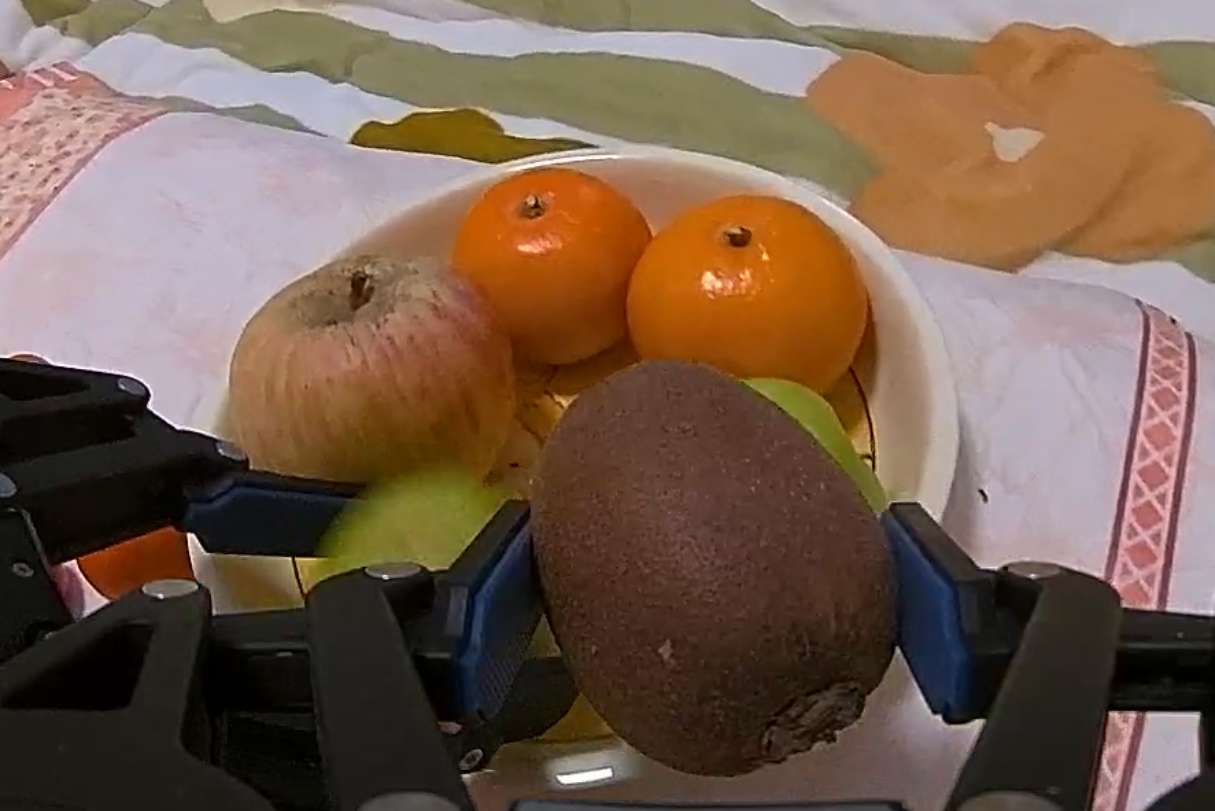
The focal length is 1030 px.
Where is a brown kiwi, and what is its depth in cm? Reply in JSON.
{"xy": [716, 572], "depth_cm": 11.5}
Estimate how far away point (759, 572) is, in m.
0.12
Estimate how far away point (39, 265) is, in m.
0.37
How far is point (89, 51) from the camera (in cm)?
92.4
